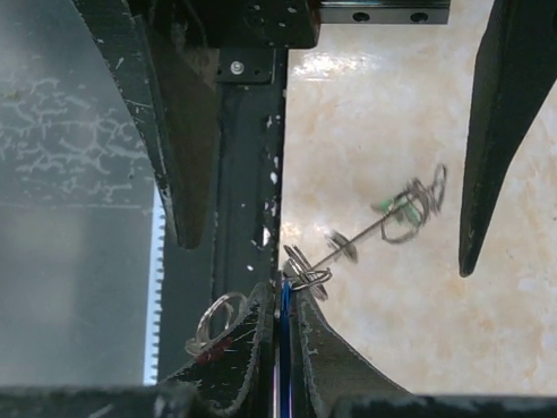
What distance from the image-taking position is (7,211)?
1.751 ft

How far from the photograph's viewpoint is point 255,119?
514mm

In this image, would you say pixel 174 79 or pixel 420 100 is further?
pixel 420 100

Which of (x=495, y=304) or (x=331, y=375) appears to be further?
(x=495, y=304)

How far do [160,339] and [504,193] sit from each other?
14.81 inches

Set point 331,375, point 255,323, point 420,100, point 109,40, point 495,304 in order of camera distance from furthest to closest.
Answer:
1. point 420,100
2. point 495,304
3. point 109,40
4. point 255,323
5. point 331,375

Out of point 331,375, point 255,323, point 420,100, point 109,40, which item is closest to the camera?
point 331,375

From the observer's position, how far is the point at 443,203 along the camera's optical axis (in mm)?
484

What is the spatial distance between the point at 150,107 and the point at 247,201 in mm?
362

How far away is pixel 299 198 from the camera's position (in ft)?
1.650

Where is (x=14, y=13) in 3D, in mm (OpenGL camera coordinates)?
(-291, 216, -557)

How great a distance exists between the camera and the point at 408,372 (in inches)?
18.54

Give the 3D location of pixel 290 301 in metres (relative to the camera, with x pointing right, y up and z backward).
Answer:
(0.003, -0.024, -0.127)

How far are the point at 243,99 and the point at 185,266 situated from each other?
18.3 centimetres

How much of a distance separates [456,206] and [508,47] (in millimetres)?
394

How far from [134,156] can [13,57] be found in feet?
0.593

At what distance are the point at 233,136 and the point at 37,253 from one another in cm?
24.2

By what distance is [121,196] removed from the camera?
52.0 centimetres

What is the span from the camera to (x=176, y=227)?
0.540ft

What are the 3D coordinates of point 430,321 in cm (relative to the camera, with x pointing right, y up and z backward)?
(15.1, -11.1, -47.3)

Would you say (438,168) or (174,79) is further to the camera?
(438,168)

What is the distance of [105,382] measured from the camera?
0.501 m

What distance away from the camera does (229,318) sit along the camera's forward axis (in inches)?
19.39
